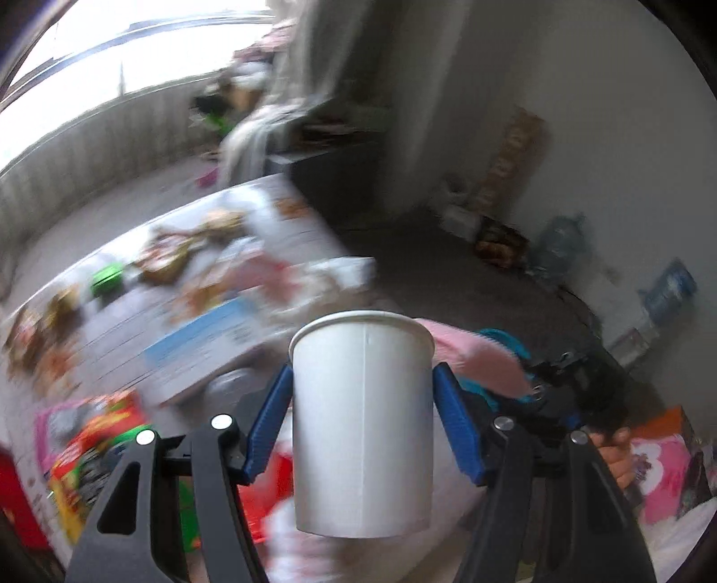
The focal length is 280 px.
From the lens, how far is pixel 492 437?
0.232ft

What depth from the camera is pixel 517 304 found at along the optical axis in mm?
1222

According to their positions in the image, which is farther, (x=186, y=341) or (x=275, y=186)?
(x=275, y=186)

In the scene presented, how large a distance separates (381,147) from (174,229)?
102.7cm

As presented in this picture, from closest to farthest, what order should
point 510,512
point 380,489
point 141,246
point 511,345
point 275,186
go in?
point 510,512 < point 380,489 < point 141,246 < point 275,186 < point 511,345

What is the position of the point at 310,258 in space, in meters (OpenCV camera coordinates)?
(-0.075, -0.069, 0.426)

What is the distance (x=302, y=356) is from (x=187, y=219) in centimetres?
46.8

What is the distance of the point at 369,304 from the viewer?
0.390 metres

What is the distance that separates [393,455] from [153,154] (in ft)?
7.427

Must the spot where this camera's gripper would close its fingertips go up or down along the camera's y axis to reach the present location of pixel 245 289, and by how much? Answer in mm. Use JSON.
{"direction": "up", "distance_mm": 51}

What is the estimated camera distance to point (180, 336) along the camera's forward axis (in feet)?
0.871

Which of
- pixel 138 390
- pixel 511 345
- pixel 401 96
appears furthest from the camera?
pixel 401 96

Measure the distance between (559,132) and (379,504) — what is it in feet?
5.839

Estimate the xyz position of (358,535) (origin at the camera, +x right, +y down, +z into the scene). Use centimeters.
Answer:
(0.0, 7.5, 6.6)

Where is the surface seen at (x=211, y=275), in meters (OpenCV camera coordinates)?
(-0.219, -0.041, 0.369)

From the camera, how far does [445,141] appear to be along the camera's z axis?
1.214 metres

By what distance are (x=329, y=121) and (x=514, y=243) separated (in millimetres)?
1057

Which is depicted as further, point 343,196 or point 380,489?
point 343,196

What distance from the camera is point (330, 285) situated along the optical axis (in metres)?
0.330

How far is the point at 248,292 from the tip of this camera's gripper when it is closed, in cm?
23.2

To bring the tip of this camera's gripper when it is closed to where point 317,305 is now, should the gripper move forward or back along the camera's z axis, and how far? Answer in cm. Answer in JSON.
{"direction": "forward", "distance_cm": 19.3}

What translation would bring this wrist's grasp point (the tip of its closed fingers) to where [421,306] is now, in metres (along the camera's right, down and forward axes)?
(0.247, -0.021, 0.934)

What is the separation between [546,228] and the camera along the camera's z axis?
50.49 inches

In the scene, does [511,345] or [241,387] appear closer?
[241,387]

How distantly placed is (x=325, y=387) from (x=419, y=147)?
1.304 m

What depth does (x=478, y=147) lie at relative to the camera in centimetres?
137.8

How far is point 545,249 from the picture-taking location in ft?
4.217
